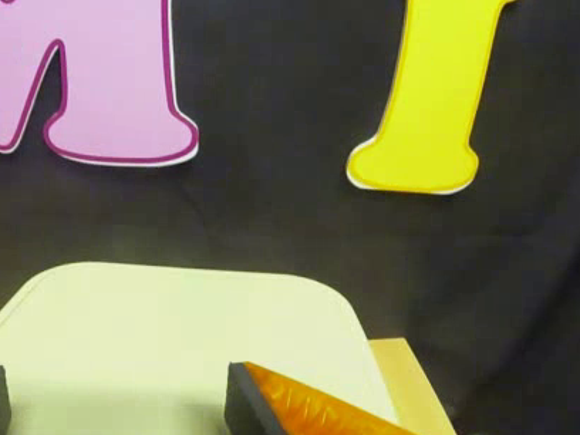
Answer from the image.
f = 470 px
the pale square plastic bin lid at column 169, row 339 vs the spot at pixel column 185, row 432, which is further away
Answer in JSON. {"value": "pale square plastic bin lid at column 169, row 339"}
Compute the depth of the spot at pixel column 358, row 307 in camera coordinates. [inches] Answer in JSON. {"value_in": 23.9}
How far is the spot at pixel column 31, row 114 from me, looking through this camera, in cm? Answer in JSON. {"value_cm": 35.8}
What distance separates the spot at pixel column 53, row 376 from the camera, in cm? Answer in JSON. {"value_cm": 17.3}
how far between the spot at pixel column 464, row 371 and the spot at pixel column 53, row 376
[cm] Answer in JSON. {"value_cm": 72.2}
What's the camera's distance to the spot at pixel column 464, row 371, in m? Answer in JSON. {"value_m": 0.716}
